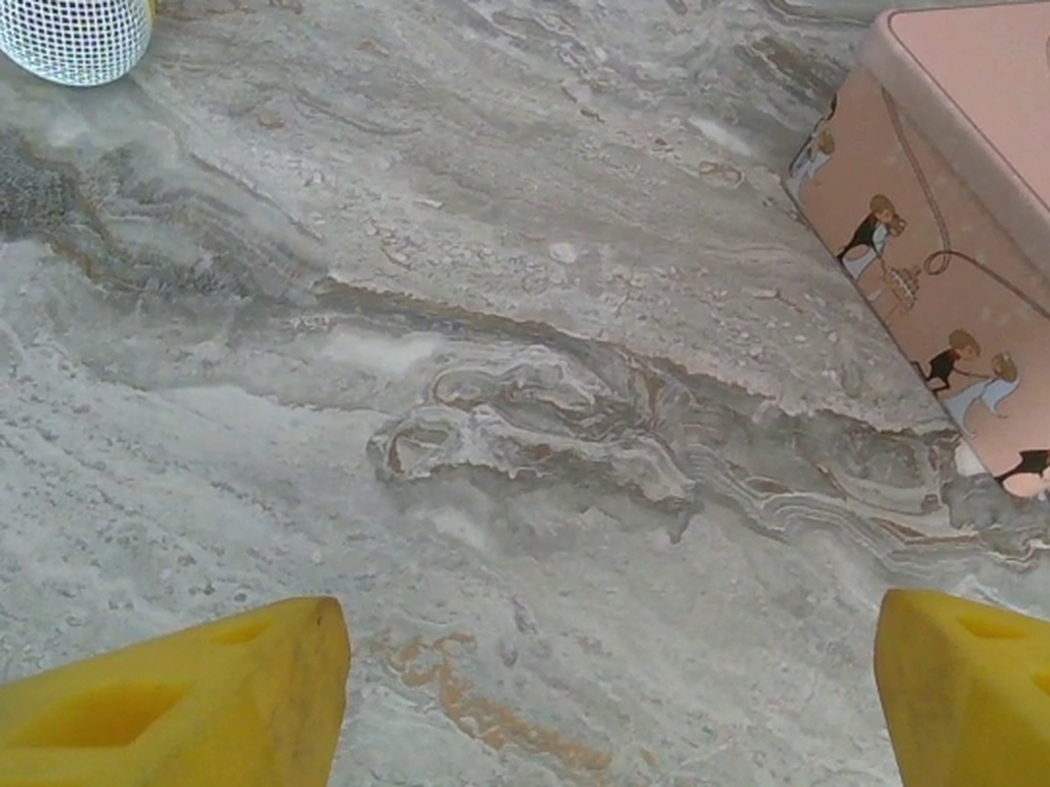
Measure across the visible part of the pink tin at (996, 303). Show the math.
Real size ~ 19.3 cm
Opposite edges: (996, 4), (996, 477)
Size in the image = 477 - 4 = 473 px
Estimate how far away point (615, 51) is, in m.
0.368
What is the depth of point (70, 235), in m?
0.240
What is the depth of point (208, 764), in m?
0.063
